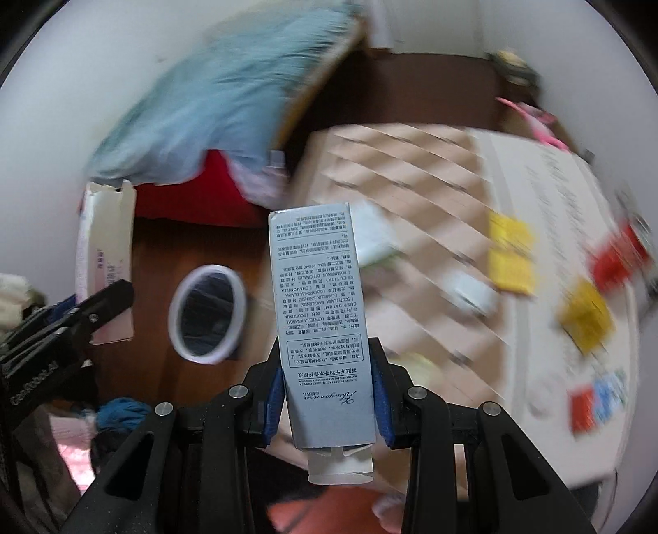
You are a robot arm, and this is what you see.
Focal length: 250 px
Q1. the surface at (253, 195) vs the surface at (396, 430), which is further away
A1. surface at (253, 195)

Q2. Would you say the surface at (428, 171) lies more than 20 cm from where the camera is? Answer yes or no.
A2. Yes.

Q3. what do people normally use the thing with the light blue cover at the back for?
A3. it's used for sleeping or resting on.

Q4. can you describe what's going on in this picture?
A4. a black gripper is holding a small printed carton above a cluttered table, with a bed and a dark wooden floor behind it.

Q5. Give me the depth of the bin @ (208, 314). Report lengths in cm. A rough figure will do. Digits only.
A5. 69

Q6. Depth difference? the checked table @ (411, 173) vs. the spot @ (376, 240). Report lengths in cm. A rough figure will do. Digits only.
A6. 10

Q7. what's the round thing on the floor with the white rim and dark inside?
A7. a trash bin

